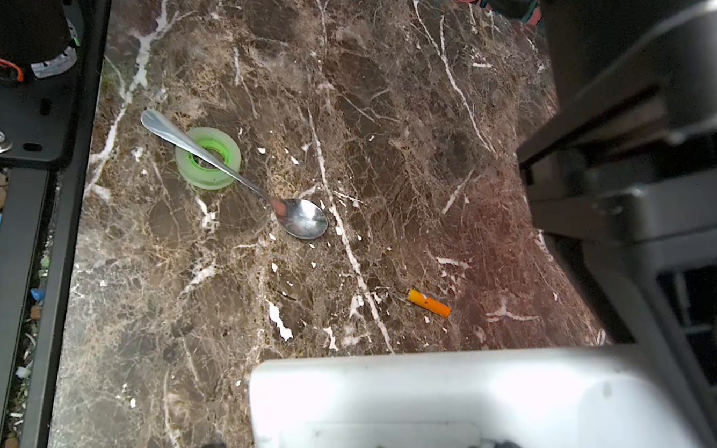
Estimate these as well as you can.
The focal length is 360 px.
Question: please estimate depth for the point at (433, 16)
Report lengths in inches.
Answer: approx. 22.1 inches

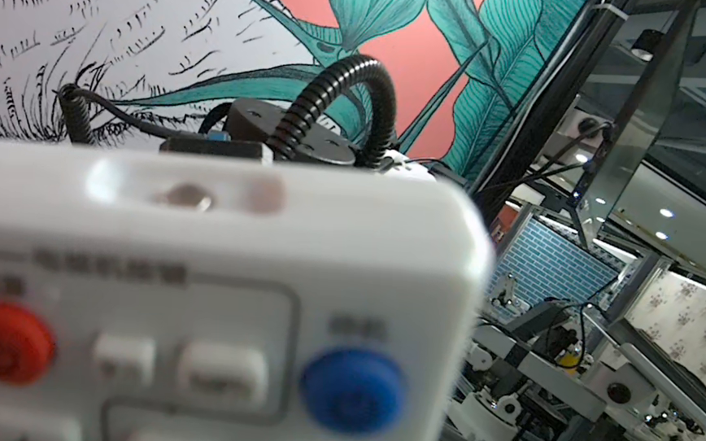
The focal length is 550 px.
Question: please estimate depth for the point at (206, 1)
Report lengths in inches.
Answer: approx. 26.6 inches

